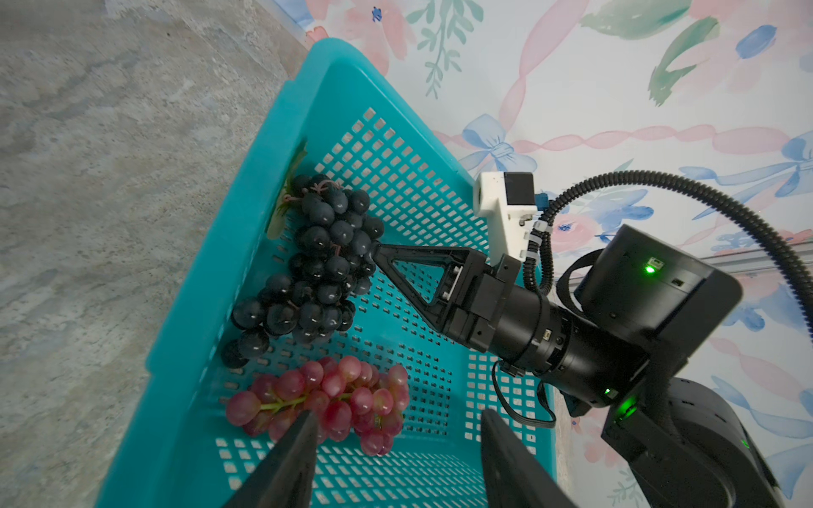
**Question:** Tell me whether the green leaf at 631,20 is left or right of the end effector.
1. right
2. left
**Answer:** 1. right

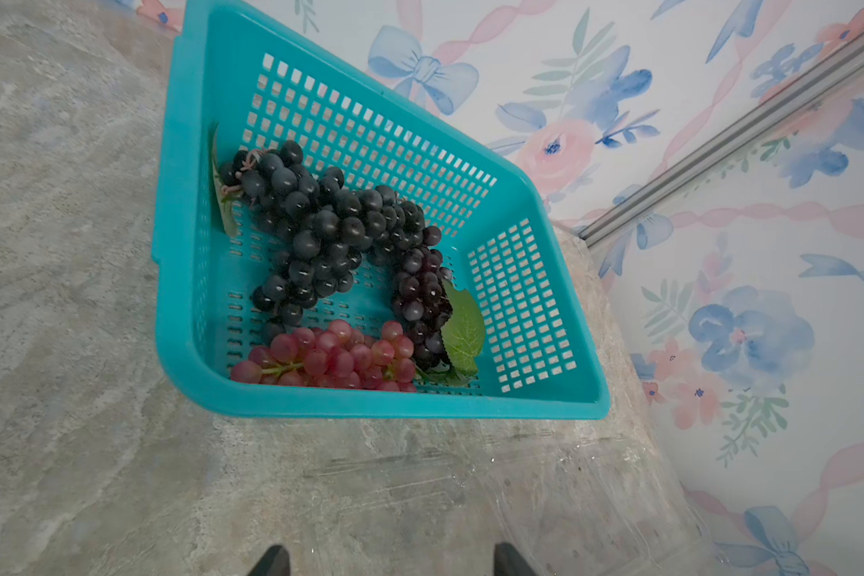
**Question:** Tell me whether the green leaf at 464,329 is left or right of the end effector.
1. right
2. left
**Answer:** 1. right

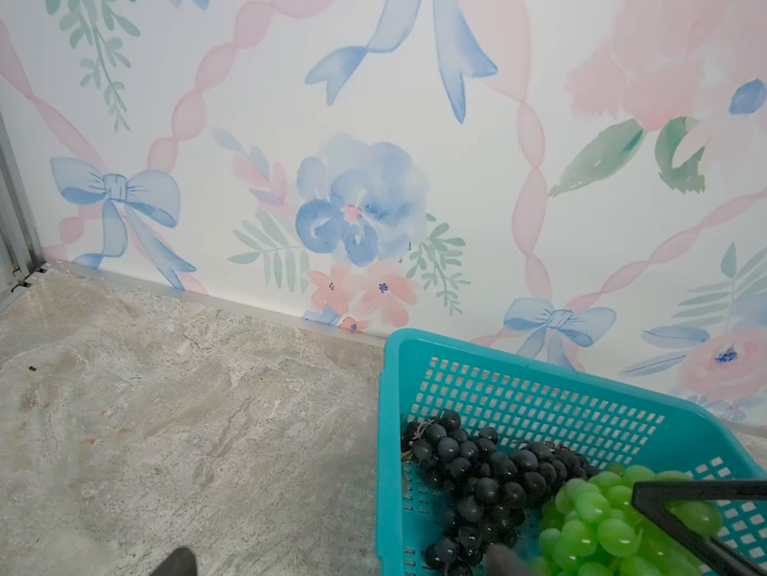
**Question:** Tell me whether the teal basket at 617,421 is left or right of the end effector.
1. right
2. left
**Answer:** 1. right

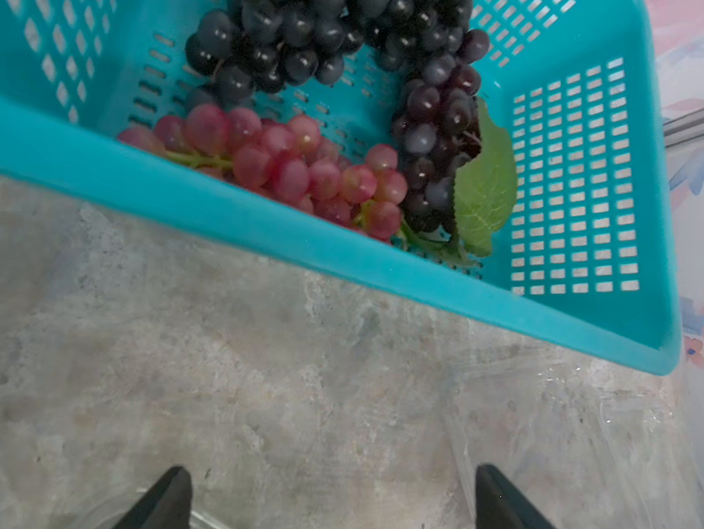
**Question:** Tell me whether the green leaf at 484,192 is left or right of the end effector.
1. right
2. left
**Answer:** 1. right

